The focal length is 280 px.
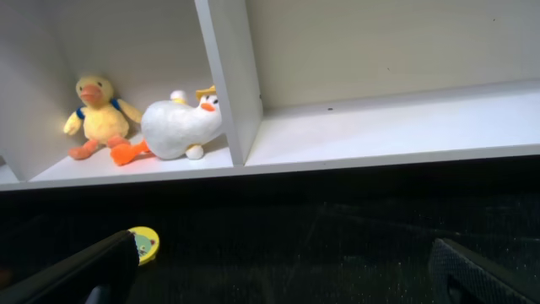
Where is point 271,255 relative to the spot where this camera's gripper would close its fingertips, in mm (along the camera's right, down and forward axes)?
(3, 84, 215)

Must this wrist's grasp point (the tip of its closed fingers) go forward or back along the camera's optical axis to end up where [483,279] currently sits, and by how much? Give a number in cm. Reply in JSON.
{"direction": "back", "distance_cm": 2.9}

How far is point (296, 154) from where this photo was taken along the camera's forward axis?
1.082 ft

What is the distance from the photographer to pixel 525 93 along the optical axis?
391mm

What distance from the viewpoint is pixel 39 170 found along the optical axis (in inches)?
15.48

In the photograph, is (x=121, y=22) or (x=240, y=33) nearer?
(x=240, y=33)

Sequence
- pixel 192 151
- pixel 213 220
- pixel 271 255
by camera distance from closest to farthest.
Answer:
pixel 271 255 → pixel 192 151 → pixel 213 220

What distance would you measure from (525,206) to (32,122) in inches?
25.35

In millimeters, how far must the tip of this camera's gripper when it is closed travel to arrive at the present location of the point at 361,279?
214

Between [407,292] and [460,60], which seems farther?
[460,60]

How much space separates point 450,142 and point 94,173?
0.436 meters

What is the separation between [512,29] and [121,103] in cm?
61.6

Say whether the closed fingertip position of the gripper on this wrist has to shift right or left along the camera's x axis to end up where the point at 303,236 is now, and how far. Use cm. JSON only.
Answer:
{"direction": "right", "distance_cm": 4.2}

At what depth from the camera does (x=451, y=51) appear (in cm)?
43.3

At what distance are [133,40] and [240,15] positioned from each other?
18.6cm

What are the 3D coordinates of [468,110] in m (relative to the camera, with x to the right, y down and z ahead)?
(0.270, -0.060, 0.370)

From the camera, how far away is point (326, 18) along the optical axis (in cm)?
42.7

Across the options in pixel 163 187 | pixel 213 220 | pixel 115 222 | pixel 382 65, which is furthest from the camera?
pixel 163 187

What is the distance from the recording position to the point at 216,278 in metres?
0.298

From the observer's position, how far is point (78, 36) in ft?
1.427

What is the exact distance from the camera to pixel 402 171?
41.4cm

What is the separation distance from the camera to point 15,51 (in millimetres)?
372

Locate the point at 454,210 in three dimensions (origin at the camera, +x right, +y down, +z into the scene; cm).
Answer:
(22.3, 6.7, 32.9)

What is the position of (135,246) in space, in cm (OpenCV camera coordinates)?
(-4.2, 2.9, 8.7)

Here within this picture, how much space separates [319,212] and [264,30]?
11.58 inches

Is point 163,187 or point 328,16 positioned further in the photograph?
point 163,187

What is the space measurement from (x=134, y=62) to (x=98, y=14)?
0.081m
